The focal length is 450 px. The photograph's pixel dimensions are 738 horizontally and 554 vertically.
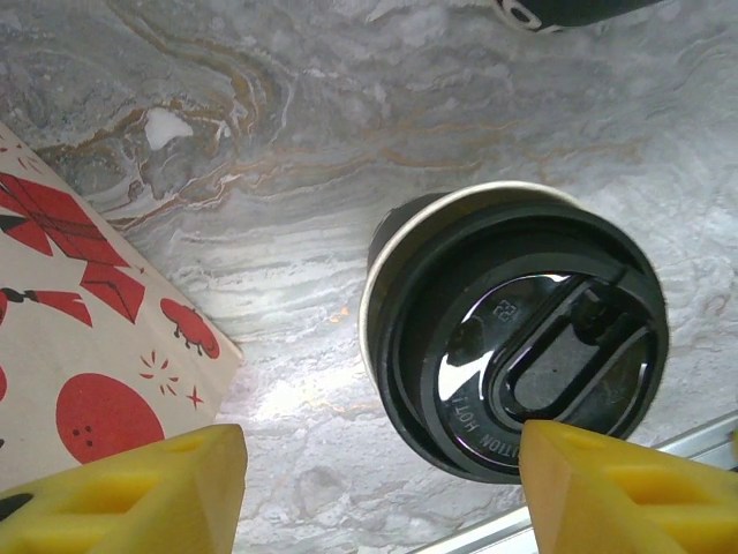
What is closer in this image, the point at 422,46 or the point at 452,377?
the point at 452,377

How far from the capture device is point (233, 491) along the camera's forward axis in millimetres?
86

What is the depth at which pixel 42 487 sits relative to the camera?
0.066 metres

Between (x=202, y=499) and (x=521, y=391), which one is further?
(x=521, y=391)

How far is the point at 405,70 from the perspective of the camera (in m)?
0.221

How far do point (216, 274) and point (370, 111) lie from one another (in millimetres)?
115

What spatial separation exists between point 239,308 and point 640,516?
0.214 meters

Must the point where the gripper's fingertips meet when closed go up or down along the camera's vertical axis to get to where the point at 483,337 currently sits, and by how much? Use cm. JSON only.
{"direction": "up", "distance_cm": 1.9}

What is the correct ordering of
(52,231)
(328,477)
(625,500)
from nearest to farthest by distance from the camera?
(625,500) → (52,231) → (328,477)

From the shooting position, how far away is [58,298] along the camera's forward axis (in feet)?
0.480

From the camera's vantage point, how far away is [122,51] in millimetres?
205

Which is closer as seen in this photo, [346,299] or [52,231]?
[52,231]

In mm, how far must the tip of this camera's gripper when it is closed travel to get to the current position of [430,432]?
33

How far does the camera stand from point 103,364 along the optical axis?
5.75 inches

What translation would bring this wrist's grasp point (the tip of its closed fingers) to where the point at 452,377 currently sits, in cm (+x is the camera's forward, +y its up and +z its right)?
(2.7, 0.8, 1.9)

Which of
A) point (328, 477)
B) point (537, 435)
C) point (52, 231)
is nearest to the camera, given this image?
point (537, 435)

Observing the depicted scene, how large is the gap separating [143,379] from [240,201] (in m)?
0.102

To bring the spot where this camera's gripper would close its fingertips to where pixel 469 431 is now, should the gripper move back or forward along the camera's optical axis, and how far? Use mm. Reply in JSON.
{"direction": "forward", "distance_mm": 32}

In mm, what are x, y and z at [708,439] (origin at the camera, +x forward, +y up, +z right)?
(297, -107, 222)

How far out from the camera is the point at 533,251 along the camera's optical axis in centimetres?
11.4

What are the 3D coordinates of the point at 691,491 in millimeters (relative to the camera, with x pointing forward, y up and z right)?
(64, -31, 46)

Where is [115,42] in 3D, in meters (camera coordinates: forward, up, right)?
(0.204, 0.107, -0.118)

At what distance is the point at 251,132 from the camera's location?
0.723 feet

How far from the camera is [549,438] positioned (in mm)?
79

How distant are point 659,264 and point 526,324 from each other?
191mm

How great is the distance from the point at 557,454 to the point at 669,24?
9.87 inches

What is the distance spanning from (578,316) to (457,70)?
155 millimetres
